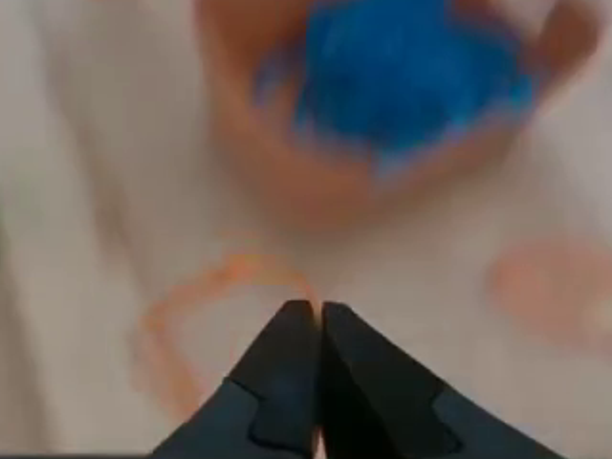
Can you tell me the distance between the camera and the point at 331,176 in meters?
0.21

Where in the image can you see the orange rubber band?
(251, 272)

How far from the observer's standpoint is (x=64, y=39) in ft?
0.96

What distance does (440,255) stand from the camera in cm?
25.4

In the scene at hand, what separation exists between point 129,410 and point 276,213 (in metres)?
0.10

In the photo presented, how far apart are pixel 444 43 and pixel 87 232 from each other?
167 millimetres

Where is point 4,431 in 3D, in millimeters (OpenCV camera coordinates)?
(-100, 67, 198)

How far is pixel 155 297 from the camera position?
0.753ft

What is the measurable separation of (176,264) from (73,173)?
0.205 feet

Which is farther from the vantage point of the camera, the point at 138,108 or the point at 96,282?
the point at 138,108

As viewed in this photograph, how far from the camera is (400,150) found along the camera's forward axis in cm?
25.3

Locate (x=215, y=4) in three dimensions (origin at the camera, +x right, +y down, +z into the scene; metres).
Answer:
(-0.036, -0.088, 0.238)

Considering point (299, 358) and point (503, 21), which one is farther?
point (503, 21)

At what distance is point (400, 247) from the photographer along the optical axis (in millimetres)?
254

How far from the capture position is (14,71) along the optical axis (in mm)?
279

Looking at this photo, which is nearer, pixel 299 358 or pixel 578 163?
pixel 299 358

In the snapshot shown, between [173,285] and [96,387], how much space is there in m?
0.05

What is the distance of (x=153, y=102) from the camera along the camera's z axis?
27.8cm
